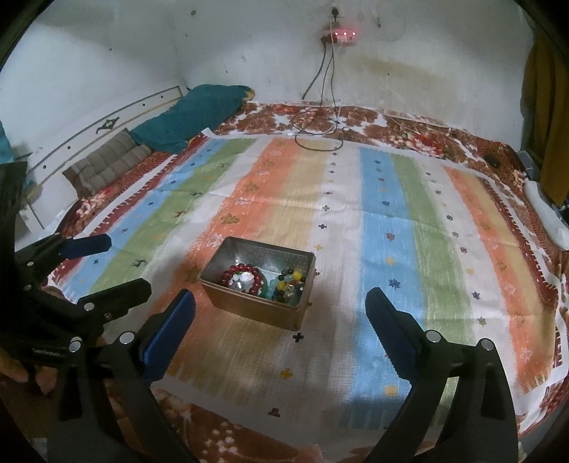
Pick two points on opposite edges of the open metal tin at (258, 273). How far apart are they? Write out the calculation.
Actual span ≈ 11.3 cm
Endpoints: (250, 319), (264, 243)
Span in pixels = sqrt((264 - 250)^2 + (319 - 243)^2) = 77 px
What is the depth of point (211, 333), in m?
0.274
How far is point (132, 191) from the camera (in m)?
0.580
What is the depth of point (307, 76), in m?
0.892
